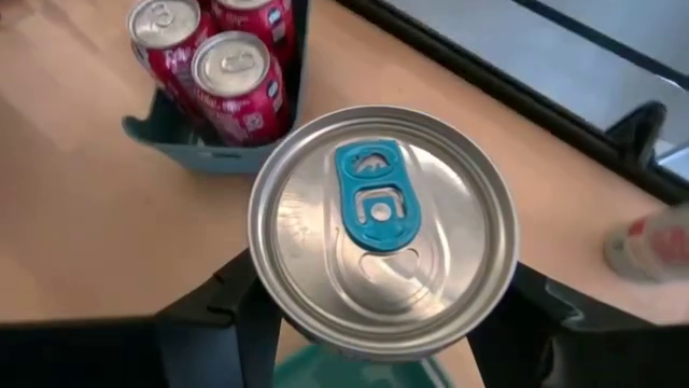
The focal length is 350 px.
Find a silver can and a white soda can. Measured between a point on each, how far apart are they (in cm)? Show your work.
Silver can: pixel (383, 238), depth ≈ 7.3 cm
White soda can: pixel (647, 247), depth ≈ 27.8 cm
Offset across the image ≈ 23.7 cm
Depth offset = 27.8 - 7.3 = 20.5 cm
Total distance = √(offset across the image² + depth offset²) = √(23.7² + 20.5²) = 31.3 cm
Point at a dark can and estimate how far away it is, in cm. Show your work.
Location: (235, 68)
Edge pixels: (231, 32), (247, 145)
Size in the image = √((247 - 231)² + (145 - 32)²) = 114 px
Real size ≈ 8.3 cm
Distance from the camera = focal length · real size / size in the image = 350 · 8.3 / 114 = 25.5 cm
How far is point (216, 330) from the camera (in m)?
0.05
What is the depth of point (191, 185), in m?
0.35
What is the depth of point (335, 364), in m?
0.29
